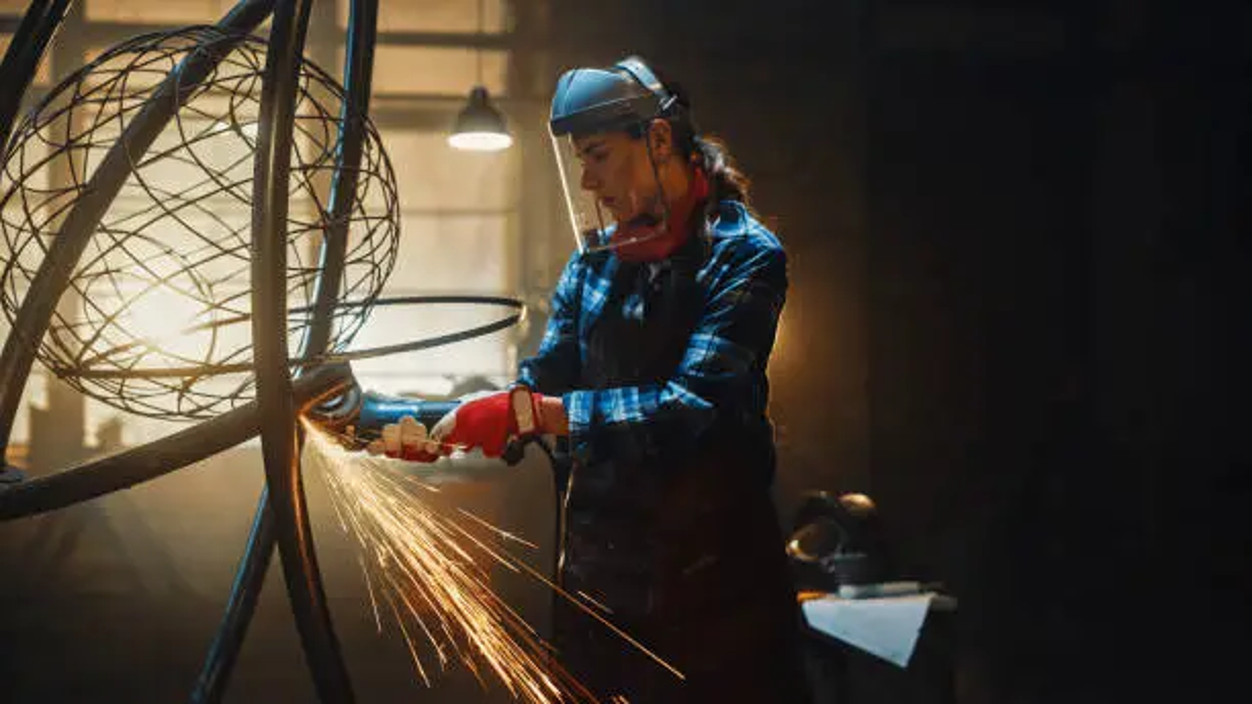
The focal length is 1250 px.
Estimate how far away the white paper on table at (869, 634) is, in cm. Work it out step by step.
Edges: (802, 610), (930, 608)
True span ~ 29.2 cm
Apparent span = sqrt((930 - 802)**2 + (610 - 608)**2) = 128 px
Distance = focal length * true span / apparent span = 1250 * 29.2 / 128 = 285.2 cm
